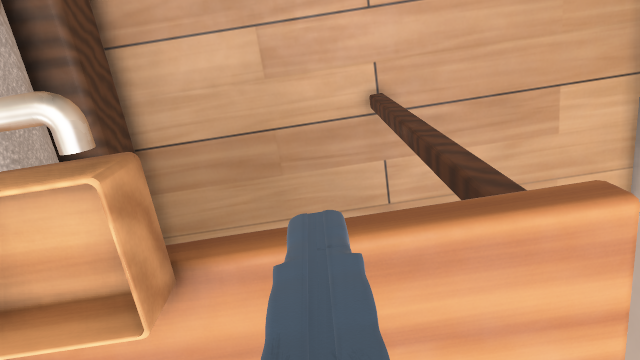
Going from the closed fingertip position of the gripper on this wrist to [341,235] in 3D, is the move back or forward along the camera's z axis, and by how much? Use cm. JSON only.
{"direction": "back", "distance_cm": 2.5}

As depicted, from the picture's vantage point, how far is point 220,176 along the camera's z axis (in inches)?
41.62

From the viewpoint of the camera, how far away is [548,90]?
101.6 centimetres

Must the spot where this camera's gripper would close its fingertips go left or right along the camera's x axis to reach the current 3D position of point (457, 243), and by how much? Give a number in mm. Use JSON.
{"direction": "right", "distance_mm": 87}

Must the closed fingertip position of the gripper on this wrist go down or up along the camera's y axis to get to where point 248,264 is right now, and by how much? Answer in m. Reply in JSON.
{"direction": "down", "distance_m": 0.033}

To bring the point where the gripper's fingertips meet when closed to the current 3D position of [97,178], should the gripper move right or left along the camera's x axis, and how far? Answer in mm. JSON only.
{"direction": "left", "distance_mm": 101}

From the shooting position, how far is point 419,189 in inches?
42.74

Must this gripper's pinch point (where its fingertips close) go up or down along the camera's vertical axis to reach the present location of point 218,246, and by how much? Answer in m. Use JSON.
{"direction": "down", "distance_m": 0.024}

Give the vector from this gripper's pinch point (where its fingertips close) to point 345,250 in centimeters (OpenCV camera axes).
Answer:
(0.9, 0.2, -3.6)

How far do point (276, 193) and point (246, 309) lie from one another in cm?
80.7

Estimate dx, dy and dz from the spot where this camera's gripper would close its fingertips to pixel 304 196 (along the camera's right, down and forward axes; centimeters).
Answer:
(-3.9, 2.2, 91.4)

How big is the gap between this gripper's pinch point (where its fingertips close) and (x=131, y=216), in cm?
10.8

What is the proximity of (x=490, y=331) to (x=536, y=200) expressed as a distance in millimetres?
94

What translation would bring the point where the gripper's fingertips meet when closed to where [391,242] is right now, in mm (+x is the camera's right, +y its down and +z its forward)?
(45, 19, 95)

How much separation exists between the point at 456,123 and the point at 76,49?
850mm

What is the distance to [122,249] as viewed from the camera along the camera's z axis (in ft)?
0.665

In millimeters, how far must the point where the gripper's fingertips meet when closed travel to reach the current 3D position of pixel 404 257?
115

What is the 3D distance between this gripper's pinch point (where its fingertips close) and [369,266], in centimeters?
11.0

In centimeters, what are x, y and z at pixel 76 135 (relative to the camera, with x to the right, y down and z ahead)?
(-11.3, -2.1, 19.6)

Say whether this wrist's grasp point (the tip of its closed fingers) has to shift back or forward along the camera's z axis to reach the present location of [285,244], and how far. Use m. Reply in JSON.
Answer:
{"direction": "forward", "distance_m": 0.100}
